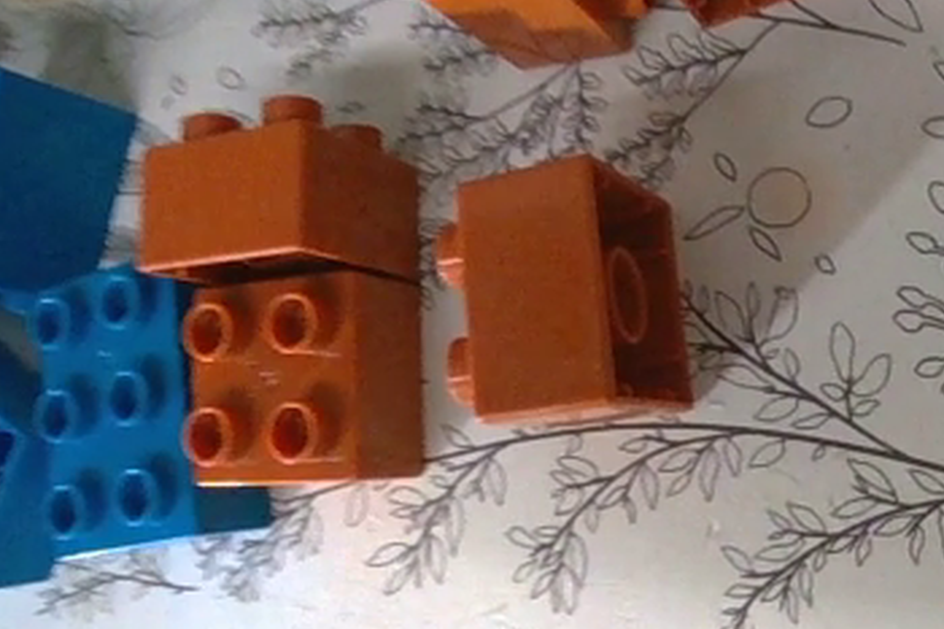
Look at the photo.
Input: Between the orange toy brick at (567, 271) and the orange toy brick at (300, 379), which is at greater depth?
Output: The orange toy brick at (300, 379)
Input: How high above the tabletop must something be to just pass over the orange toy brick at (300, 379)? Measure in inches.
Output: 1.0 inches
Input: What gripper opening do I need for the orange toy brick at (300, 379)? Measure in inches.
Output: 1.4 inches
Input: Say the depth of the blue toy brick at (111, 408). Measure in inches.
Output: 6.7 inches
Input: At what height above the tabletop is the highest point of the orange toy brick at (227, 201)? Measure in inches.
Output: 1.2 inches
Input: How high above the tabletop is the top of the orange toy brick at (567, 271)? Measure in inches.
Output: 1.2 inches
